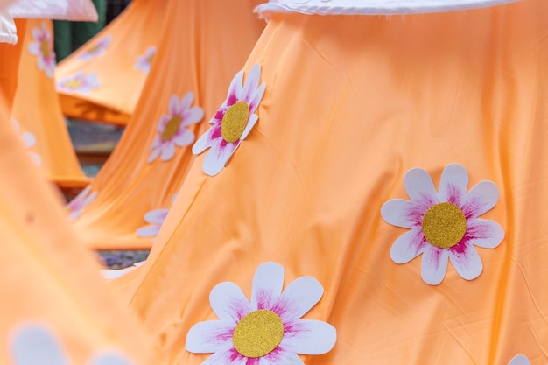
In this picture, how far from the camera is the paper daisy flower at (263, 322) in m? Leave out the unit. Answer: 1.48
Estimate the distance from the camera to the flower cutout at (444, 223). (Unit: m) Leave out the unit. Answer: 1.50
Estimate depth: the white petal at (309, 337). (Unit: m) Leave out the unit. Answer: 1.46
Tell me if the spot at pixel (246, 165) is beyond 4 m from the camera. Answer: No.
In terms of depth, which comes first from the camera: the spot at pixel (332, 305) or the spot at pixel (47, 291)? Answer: spot at pixel (47, 291)
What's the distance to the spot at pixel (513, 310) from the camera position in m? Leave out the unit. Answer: 1.46
